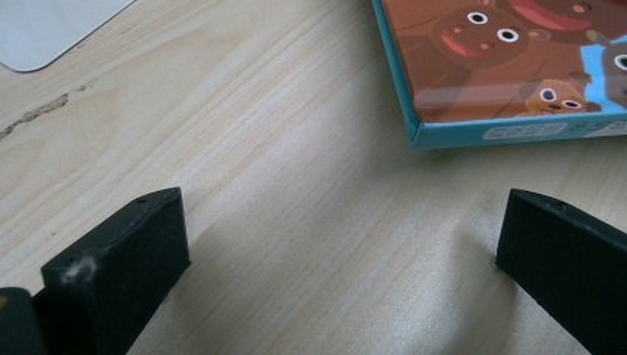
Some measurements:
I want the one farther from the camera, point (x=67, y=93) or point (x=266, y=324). Point (x=67, y=93), by depth.
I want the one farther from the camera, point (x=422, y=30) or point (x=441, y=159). Point (x=441, y=159), by depth.
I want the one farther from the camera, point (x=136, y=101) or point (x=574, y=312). Point (x=136, y=101), by depth.
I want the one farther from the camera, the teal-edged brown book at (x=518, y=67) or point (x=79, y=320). The teal-edged brown book at (x=518, y=67), by depth.
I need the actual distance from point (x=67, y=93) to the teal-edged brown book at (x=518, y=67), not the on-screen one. Around 6 in, point to point.
